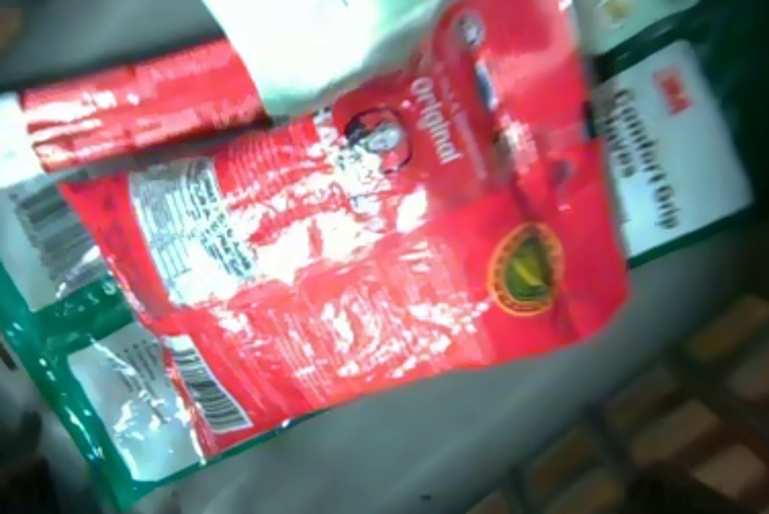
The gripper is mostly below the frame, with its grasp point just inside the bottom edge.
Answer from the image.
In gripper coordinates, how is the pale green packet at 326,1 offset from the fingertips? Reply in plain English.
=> Move 0.1 inches left, 2.1 inches up and 5.4 inches forward.
